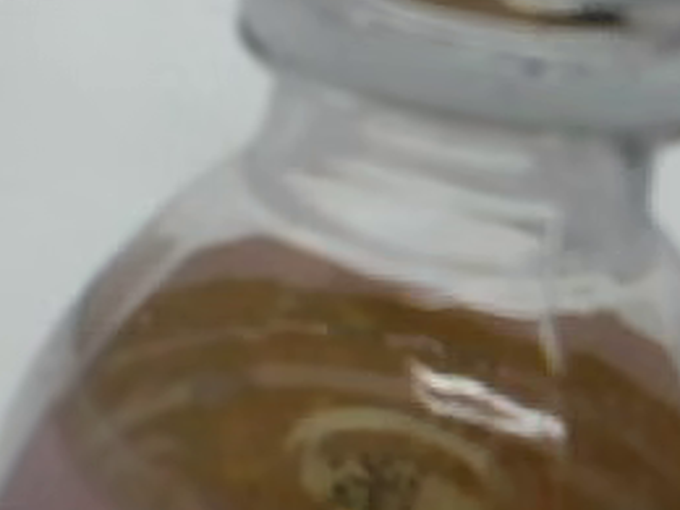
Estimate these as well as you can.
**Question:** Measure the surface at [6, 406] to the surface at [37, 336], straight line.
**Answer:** approx. 41 millimetres

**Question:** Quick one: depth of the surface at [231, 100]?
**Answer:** approx. 588 millimetres

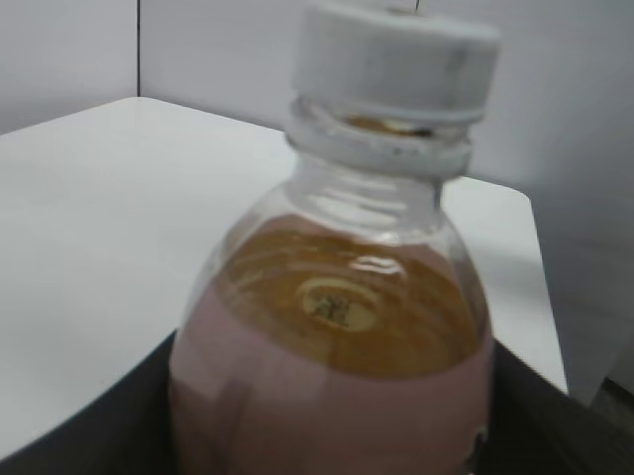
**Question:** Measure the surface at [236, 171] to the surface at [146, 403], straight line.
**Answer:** approx. 476 millimetres

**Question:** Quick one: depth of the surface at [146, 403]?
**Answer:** approx. 77 millimetres

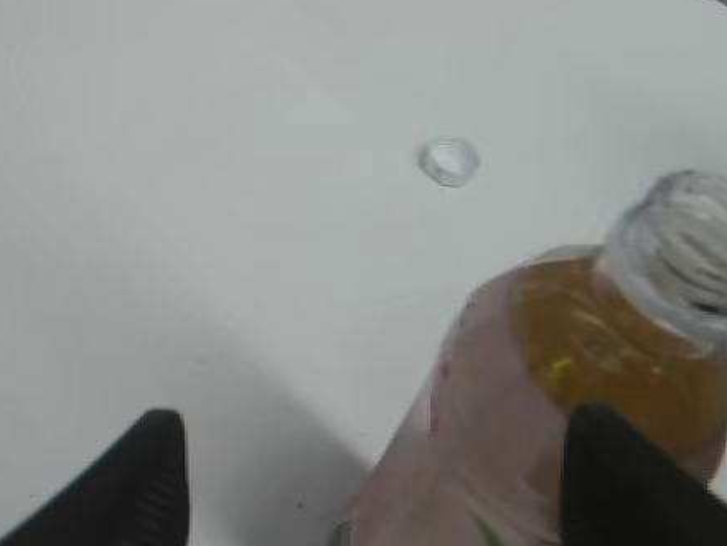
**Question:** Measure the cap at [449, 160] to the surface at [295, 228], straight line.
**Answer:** approx. 106 millimetres

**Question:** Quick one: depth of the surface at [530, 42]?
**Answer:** approx. 547 millimetres

